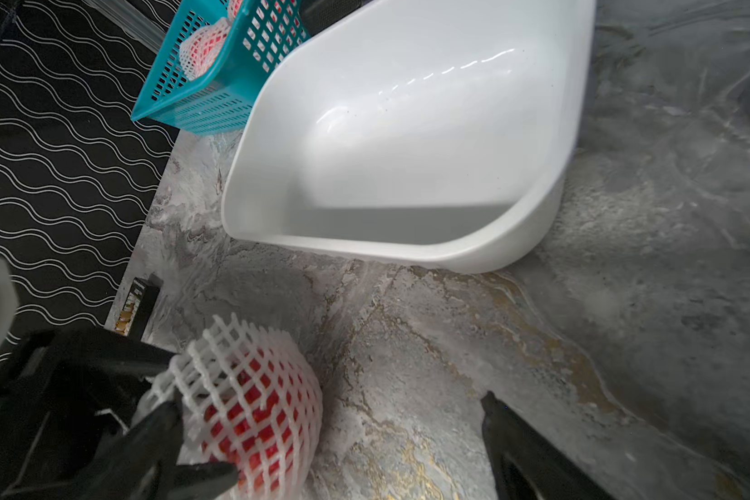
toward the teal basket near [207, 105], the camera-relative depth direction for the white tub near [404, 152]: farther
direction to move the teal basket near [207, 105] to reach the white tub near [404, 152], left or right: right
